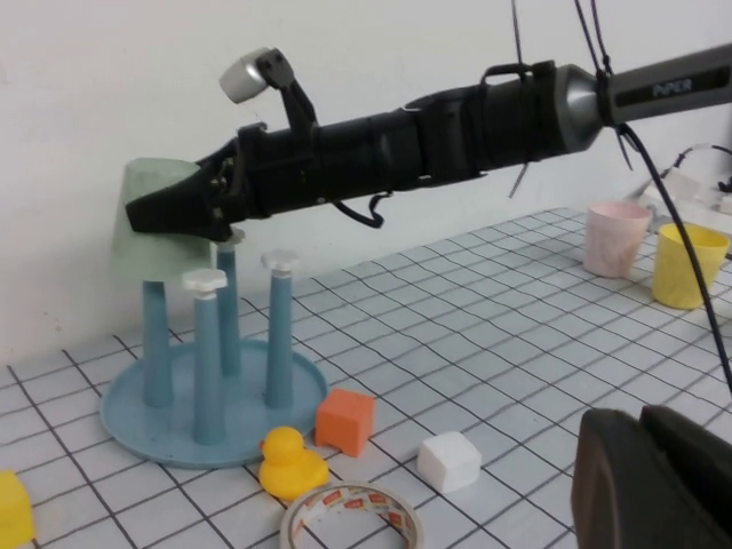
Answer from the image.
For a two-finger grasp, how wide is the pink cup? I need it in millimeters.
roughly 74 millimeters
